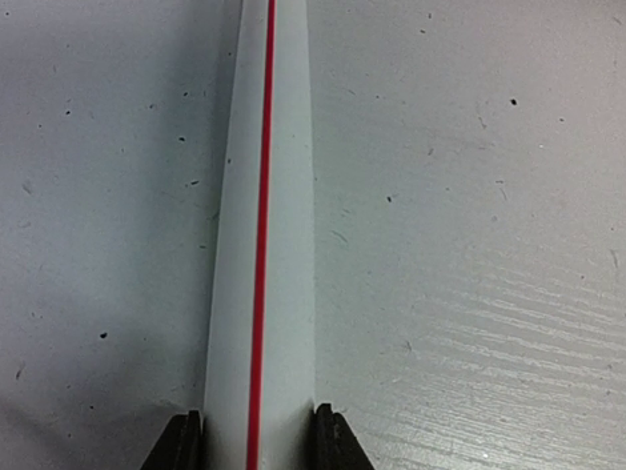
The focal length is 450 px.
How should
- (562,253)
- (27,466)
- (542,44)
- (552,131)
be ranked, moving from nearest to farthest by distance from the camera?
1. (27,466)
2. (562,253)
3. (552,131)
4. (542,44)

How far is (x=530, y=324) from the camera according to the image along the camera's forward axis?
0.379 ft

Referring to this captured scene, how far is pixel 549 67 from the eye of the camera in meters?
0.161

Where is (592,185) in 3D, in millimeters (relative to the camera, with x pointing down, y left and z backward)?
(-15, -96, -136)

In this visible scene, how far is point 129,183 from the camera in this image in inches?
5.20

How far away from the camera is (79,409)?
10.2 cm

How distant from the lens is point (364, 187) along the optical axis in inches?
5.26

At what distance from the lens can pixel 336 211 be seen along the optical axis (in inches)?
5.11

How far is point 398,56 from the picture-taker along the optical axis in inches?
6.28

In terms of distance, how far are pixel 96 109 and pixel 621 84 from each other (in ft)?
0.704

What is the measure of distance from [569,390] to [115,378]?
4.77 inches

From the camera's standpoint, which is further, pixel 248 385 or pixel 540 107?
pixel 540 107

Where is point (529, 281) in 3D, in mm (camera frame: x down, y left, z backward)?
(14, -62, -121)

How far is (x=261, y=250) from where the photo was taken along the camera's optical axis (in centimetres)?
11.7

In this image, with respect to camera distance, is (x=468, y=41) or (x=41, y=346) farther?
(x=468, y=41)

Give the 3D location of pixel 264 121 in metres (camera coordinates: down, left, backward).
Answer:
(-0.036, 0.015, -0.140)

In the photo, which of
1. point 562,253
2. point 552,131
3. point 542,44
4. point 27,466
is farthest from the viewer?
point 542,44

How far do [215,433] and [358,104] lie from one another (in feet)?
0.361

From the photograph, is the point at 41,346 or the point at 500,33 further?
the point at 500,33

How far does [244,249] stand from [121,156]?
2.19 inches

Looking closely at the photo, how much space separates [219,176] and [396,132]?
0.191 ft

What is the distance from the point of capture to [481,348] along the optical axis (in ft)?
0.369

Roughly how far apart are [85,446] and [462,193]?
0.127m
